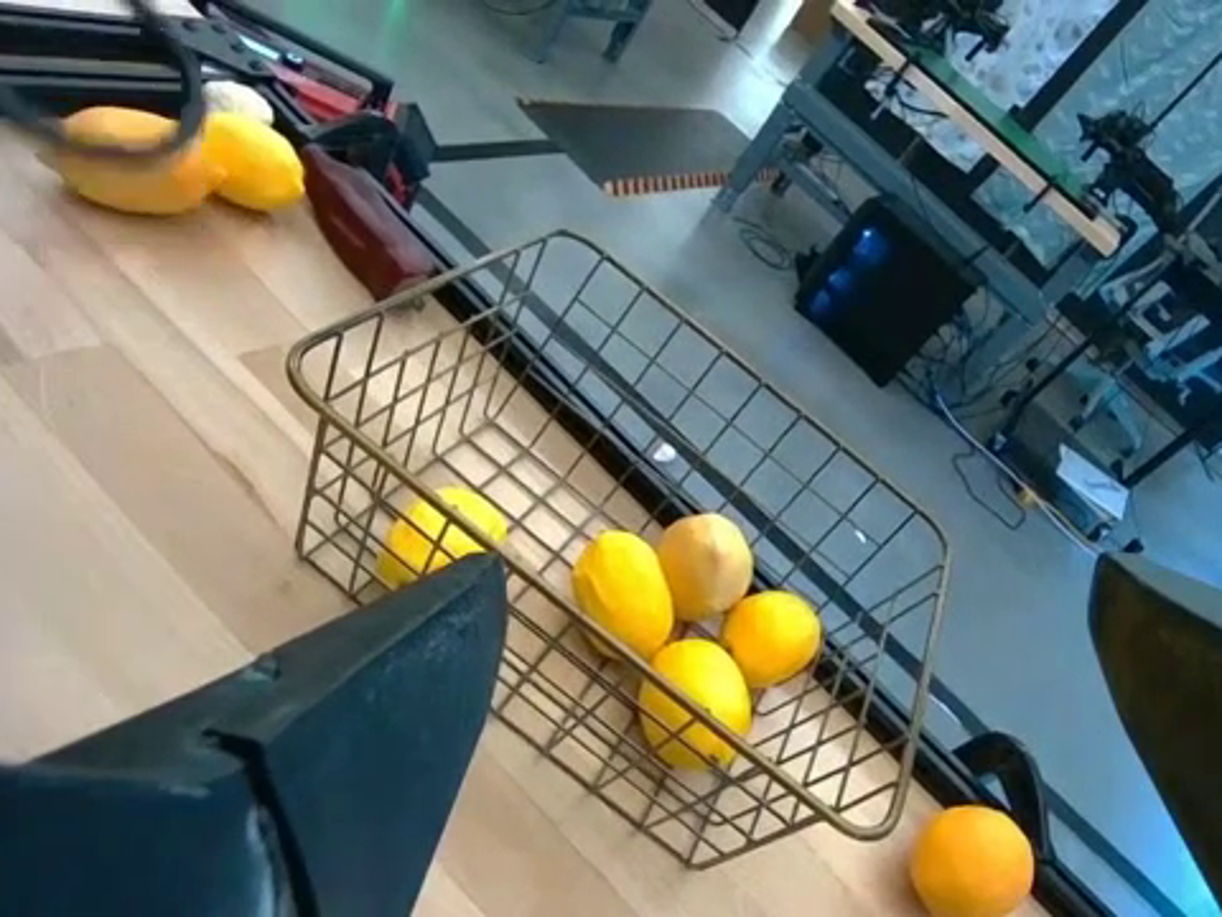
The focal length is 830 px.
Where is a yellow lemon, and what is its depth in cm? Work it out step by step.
Pixel: (772, 622)
Edges: (751, 598), (796, 671)
Size in pixels = √((796 − 751)² + (671 − 598)²) = 86 px
True size ≈ 4.8 cm
Depth = focal length × true size / size in pixels = 830 × 4.8 / 86 = 46.3 cm
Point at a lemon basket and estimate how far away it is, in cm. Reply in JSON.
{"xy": [563, 403], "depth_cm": 53.5}
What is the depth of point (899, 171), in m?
2.996
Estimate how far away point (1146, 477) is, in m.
3.722
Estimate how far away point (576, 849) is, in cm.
36.2
